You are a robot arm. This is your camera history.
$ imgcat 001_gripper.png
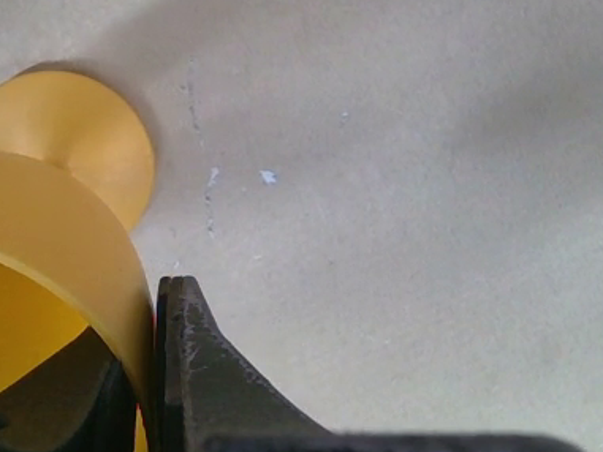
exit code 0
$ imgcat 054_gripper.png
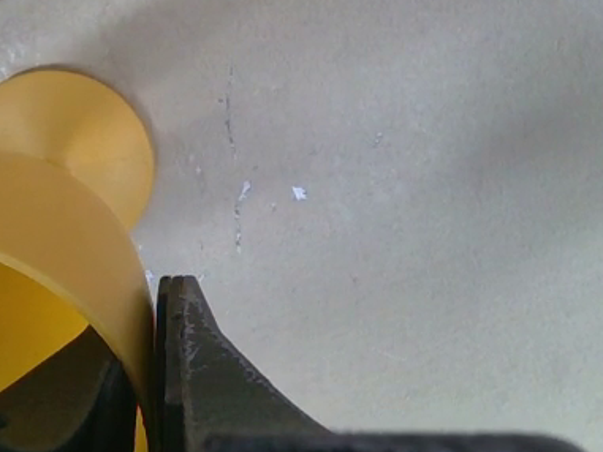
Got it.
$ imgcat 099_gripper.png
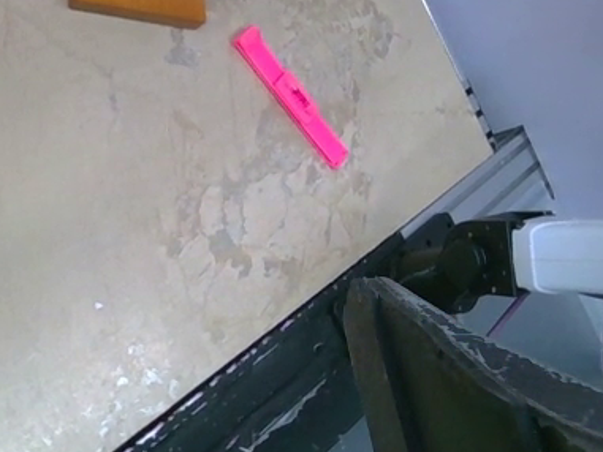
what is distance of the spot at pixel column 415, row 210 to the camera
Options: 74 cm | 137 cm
74 cm
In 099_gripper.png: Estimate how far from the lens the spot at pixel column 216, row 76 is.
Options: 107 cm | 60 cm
60 cm
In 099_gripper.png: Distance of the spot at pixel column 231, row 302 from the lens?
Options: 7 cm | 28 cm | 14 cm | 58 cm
58 cm
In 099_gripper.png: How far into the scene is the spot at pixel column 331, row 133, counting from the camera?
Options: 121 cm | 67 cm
67 cm
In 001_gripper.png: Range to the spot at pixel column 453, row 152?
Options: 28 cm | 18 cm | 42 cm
28 cm
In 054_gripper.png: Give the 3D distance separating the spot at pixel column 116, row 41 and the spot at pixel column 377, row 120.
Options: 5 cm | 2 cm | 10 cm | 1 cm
10 cm
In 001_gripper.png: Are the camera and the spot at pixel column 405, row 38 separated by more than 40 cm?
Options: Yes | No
No
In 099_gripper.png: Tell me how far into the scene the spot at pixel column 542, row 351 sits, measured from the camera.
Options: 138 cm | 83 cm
83 cm
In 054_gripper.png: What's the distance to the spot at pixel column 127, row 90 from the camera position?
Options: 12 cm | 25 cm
25 cm
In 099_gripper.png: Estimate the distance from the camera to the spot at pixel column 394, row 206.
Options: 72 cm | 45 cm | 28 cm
72 cm
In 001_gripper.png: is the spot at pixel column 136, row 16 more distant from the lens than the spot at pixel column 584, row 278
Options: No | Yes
No
